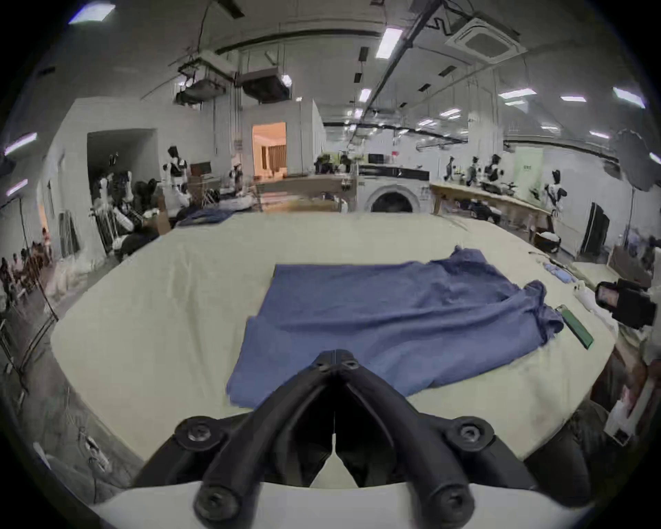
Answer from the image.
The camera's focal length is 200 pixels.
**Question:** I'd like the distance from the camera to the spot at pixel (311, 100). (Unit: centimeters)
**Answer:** 470.3 centimeters

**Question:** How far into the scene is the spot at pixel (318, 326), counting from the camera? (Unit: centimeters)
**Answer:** 30.4 centimeters

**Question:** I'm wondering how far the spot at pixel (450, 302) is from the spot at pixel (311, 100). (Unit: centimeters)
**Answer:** 685.1 centimeters

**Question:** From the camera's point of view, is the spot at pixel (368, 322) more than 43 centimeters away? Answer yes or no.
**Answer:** no

